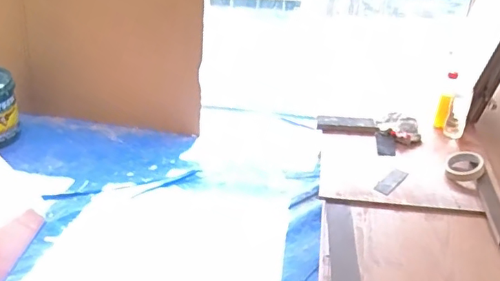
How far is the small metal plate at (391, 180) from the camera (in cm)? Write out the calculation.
Edges: (378, 192), (402, 170)
Physical size: about 8.4 cm
Apparent size = sqrt((402 - 378)^2 + (192 - 170)^2) = 33 px
Focal length: about 520 px
Distance = focal length * physical size / apparent size = 520 * 8.4 / 33 = 132.4 cm
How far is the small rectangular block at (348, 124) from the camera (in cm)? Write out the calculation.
Edges: (317, 125), (378, 128)
Physical size: about 18.6 cm
Apparent size = sqrt((378 - 317)^2 + (128 - 125)^2) = 61 px
Distance = focal length * physical size / apparent size = 520 * 18.6 / 61 = 158.6 cm
